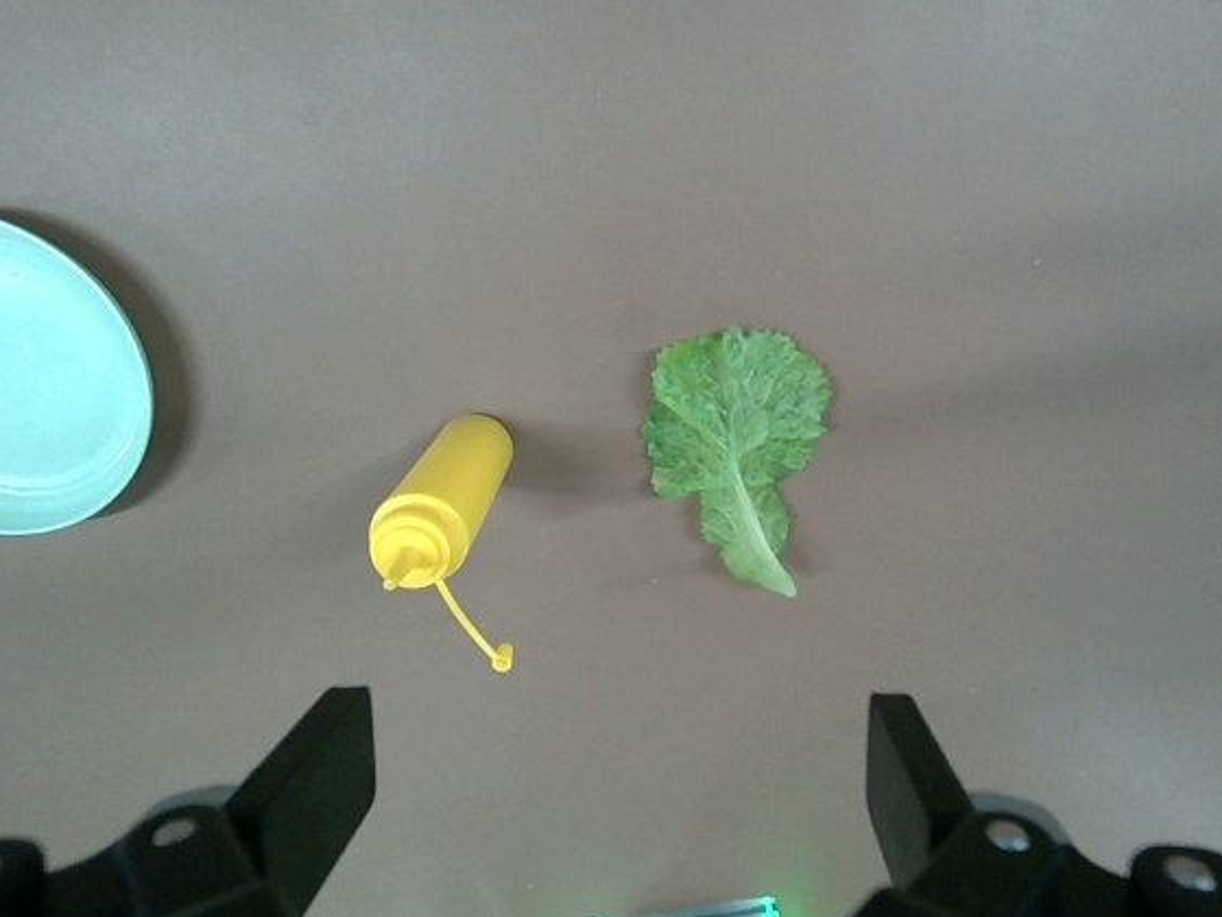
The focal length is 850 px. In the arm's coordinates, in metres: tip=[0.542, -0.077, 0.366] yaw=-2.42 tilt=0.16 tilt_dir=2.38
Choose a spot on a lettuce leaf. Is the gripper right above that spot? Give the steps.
Lettuce leaf: pixel (734, 435)
Going straight down, the gripper lands at: (651, 341)
Gap right in the image ~ 0.049 m
Gap up in the image ~ -0.055 m
Image right, in the arm's axes = (cos(yaw), sin(yaw)) = (cos(-2.42), sin(-2.42)) = (-0.751, -0.661)
Image up, in the arm's axes = (-sin(yaw), cos(yaw)) = (0.661, -0.751)
Move = gap right * image right + gap up * image up = 0.049 * (-0.751, -0.661) + (-0.055) * (0.661, -0.751) = (-0.073, 0.009) m
Target = tip + move = (0.542, -0.077) + (-0.073, 0.009) = (0.469, -0.068) m
Length of the move = sqrt((-0.073)**2 + 0.009**2) = 0.074 m
Lined up (within 0.02 m)? 0.074 >= 0.02, so no
